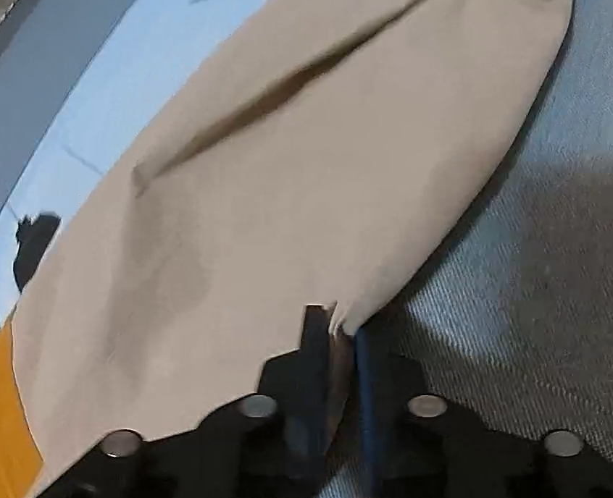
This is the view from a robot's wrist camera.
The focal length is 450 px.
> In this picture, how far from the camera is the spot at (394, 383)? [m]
Estimated at 0.089 meters.
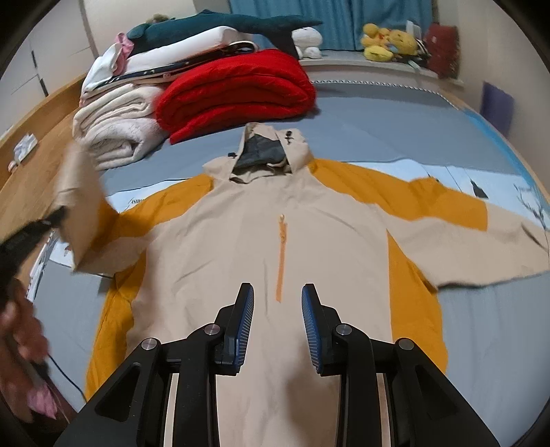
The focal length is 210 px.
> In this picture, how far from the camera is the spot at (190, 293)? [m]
Estimated at 0.318 meters.
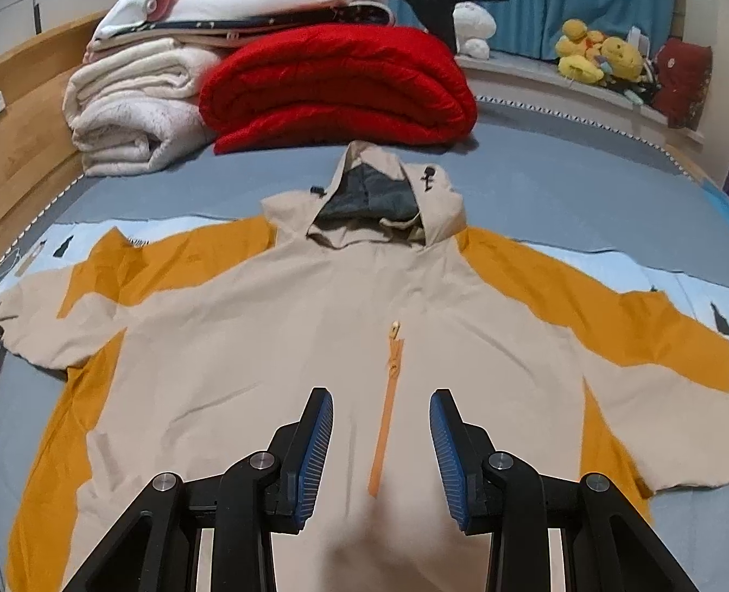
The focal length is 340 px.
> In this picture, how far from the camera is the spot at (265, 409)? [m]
Estimated at 0.254 meters.
